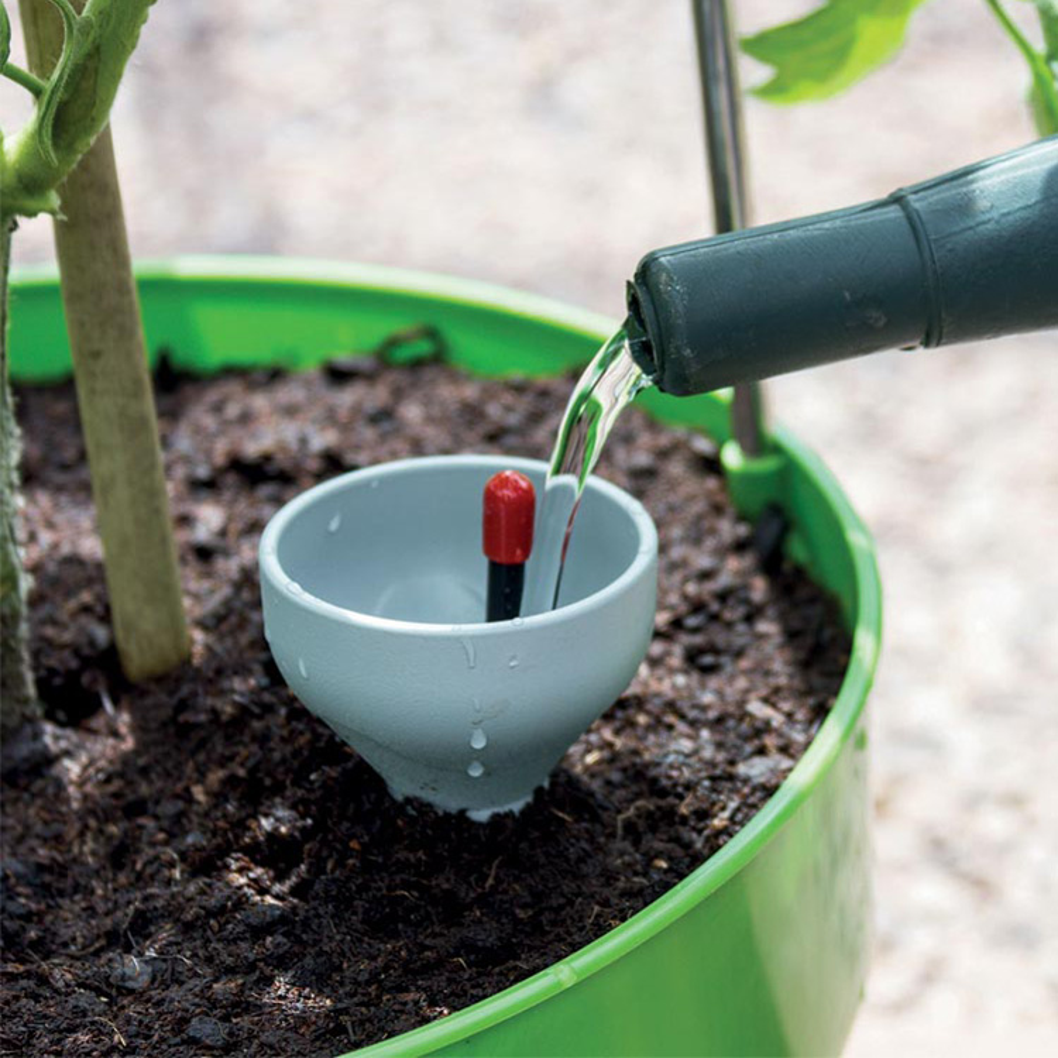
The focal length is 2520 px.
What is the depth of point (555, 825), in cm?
58.8
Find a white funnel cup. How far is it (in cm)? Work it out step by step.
Pixel: (432, 631)
Edge pixels: (263, 574), (629, 676)
Apparent span = sqrt((629 - 263)^2 + (676 - 574)^2) = 380 px
Real span: about 8.3 cm
Depth = focal length * real span / apparent span = 2520 * 8.3 / 380 = 55.0 cm
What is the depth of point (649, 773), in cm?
61.6
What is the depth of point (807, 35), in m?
0.629
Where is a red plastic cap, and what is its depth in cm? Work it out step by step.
Pixel: (508, 518)
Edge pixels: (507, 564), (511, 470)
Apparent span = sqrt((511 - 507)^2 + (564 - 470)^2) = 94 px
Real span: about 2.2 cm
Depth = focal length * real span / apparent span = 2520 * 2.2 / 94 = 59.0 cm
